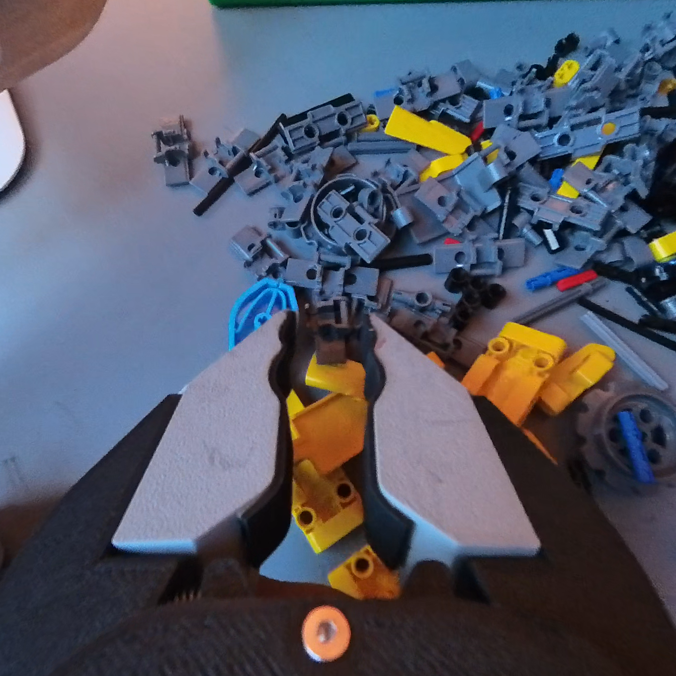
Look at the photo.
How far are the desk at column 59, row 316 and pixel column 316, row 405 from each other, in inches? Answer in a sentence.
The real-world distance between the desk at column 59, row 316 and pixel column 316, row 405 is approximately 4.6 in.

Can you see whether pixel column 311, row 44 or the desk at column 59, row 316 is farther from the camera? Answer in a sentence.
In terms of distance to the camera, between pixel column 311, row 44 and the desk at column 59, row 316 the larger belongs to pixel column 311, row 44.

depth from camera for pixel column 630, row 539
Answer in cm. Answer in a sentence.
From the lens, pixel column 630, row 539 is about 14.2 cm away.

